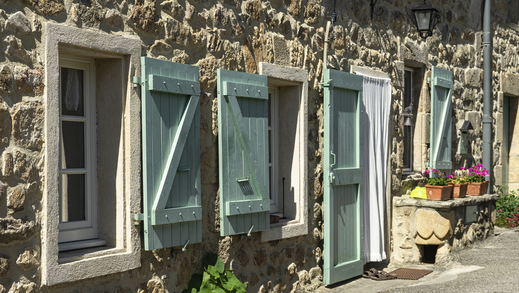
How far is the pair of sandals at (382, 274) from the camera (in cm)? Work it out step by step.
Edge pixels: (362, 275), (397, 276)
Actual size ≈ 39.4 cm
Size in the image = √((397 − 362)² + (276 − 275)²) = 35 px
Focal length ≈ 510 px
Depth = focal length × actual size ÷ size in the image = 510 × 39.4 ÷ 35 = 574.1 cm
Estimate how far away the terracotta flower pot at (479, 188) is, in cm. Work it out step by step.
Edge pixels: (467, 189), (487, 187)
Actual size ≈ 29.7 cm
Size in the image = √((487 − 467)² + (189 − 187)²) = 20 px
Depth = focal length × actual size ÷ size in the image = 510 × 29.7 ÷ 20 = 757.4 cm
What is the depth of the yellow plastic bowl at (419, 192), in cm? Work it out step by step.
Edge pixels: (409, 195), (426, 195)
Actual size ≈ 21.5 cm
Size in the image = 426 − 409 = 17 px
Depth = focal length × actual size ÷ size in the image = 510 × 21.5 ÷ 17 = 645.0 cm
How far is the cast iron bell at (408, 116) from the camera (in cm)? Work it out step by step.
Edge pixels: (410, 103), (412, 126)
Actual size ≈ 29.4 cm
Size in the image = √((412 − 410)² + (126 − 103)²) = 23 px
Depth = focal length × actual size ÷ size in the image = 510 × 29.4 ÷ 23 = 651.9 cm
